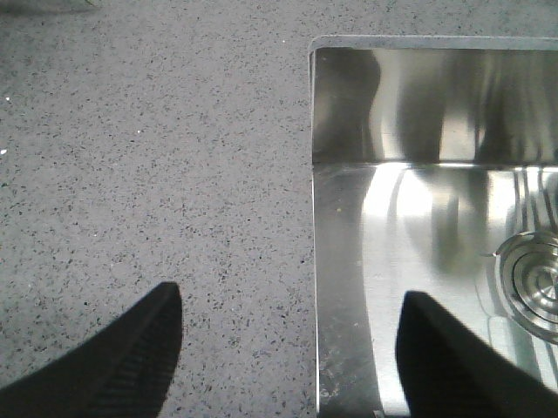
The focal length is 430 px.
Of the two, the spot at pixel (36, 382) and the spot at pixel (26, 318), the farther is the spot at pixel (26, 318).
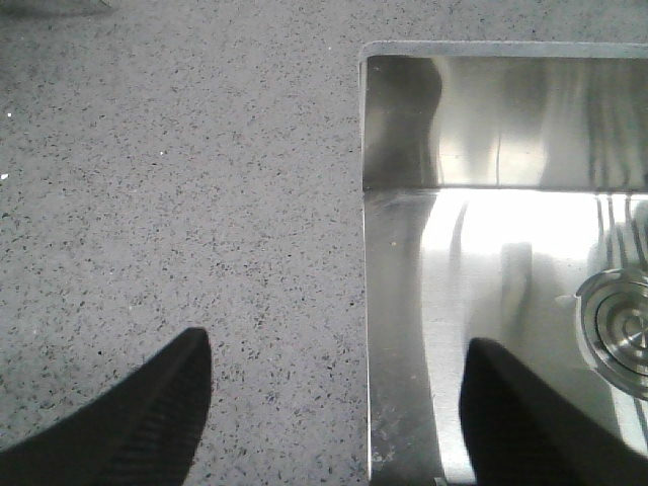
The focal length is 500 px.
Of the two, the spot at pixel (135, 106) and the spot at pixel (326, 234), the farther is the spot at pixel (135, 106).
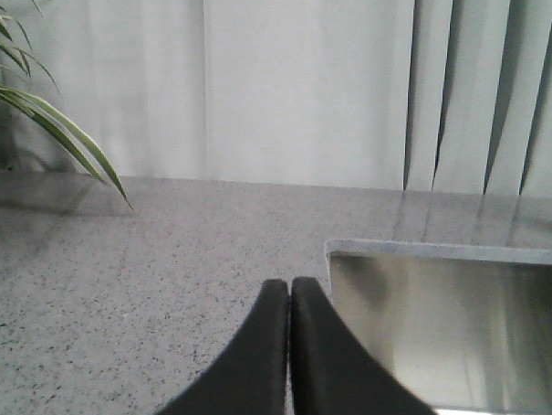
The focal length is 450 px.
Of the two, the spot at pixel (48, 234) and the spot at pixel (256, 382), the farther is the spot at pixel (48, 234).
